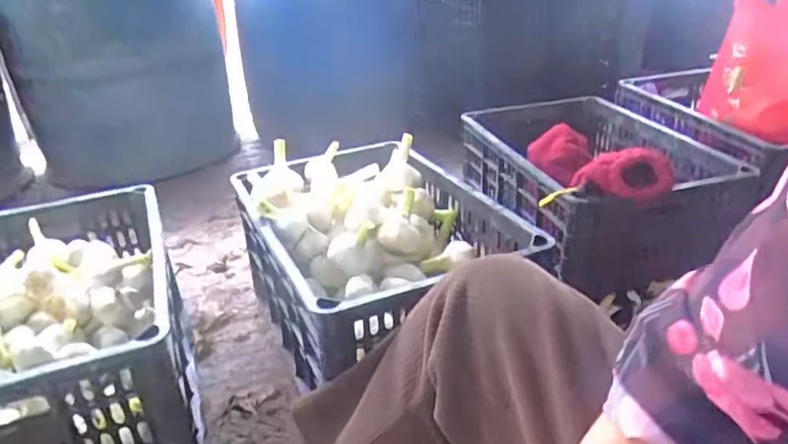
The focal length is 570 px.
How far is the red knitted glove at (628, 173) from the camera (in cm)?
80.2
